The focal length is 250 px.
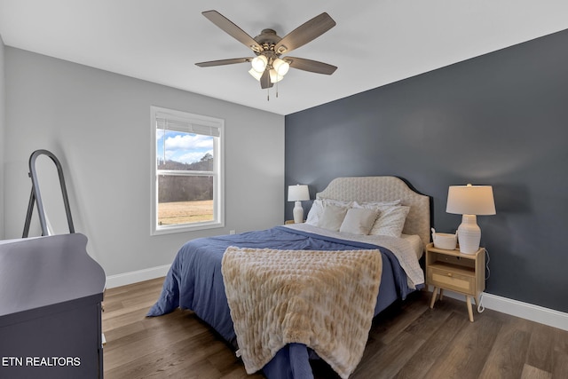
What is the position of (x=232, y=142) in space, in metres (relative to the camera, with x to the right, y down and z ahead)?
(-0.85, -0.78, 4.14)

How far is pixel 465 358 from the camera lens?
6.01ft

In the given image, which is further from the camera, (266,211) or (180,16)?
(266,211)

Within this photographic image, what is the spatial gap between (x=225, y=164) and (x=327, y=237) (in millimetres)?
2186

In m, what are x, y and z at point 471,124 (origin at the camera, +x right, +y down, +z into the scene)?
(2.03, -0.70, 2.70)

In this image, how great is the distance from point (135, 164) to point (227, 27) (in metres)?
2.28

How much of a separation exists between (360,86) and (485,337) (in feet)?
10.0

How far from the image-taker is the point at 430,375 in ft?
5.46

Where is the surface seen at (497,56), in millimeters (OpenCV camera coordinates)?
(2174, -1356, 2545)

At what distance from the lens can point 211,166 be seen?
4.03 m

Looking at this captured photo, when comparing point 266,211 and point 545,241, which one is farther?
point 266,211

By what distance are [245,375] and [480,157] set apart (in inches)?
117

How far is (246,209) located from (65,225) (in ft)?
7.78

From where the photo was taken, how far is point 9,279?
32.1 inches

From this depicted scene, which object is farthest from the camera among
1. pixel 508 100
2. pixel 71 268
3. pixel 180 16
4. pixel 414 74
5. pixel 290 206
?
pixel 290 206

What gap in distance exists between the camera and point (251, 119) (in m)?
4.39

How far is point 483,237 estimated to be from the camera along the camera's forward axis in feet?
8.60

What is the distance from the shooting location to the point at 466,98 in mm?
2740

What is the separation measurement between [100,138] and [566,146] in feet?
15.6

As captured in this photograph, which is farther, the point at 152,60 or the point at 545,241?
the point at 152,60

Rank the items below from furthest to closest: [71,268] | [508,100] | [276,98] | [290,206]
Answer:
1. [290,206]
2. [276,98]
3. [508,100]
4. [71,268]

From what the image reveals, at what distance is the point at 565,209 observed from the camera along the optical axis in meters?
2.21

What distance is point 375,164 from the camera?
353 centimetres
